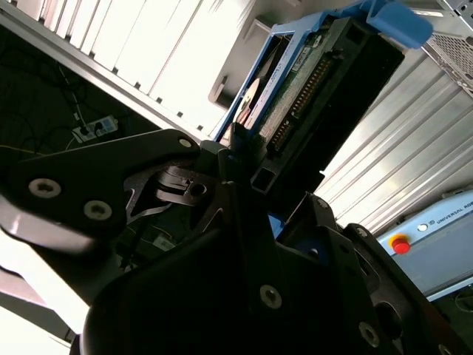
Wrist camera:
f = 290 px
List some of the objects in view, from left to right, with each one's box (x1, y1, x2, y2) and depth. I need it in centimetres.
- white power strip: [72, 115, 118, 143]; 141.9 cm
- perforated metal bracket: [423, 33, 473, 98]; 33.1 cm

